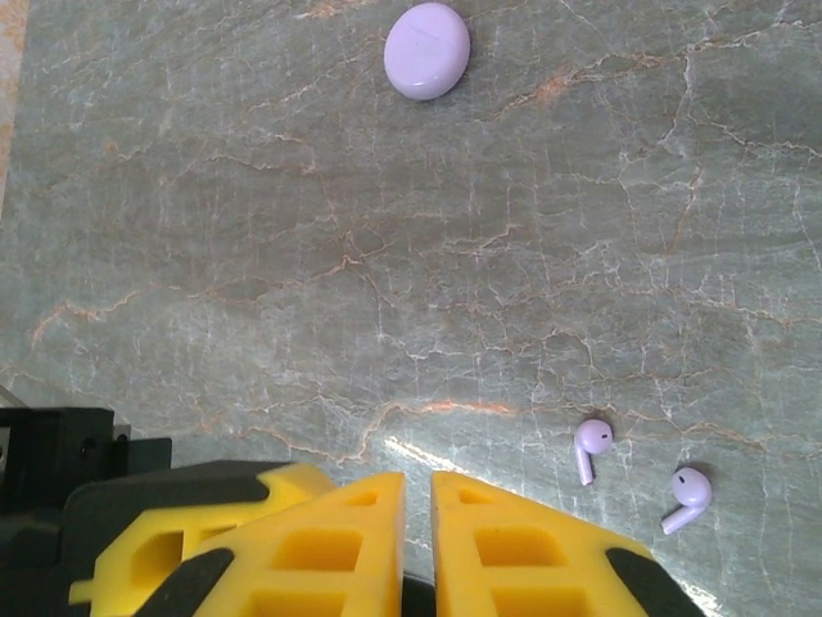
**Question:** Quick check: if the gripper pushes 0.12 m straight ahead, do the fingertips stop short of the pale lavender charging case near (429, 41)? (yes/no)
**Answer:** Yes.

**Question:** is the earbud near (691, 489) sitting to the left of the fingers? (yes/no)
**Answer:** No.

**Question:** Would a person carrying the earbud over to the pale lavender charging case near (429, 41) have to move it toward the right or the left side of the photo?
**Answer:** Left.

**Question:** which way does the earbud move in the image to get to the pale lavender charging case near (429, 41), up or down?
**Answer:** Up.

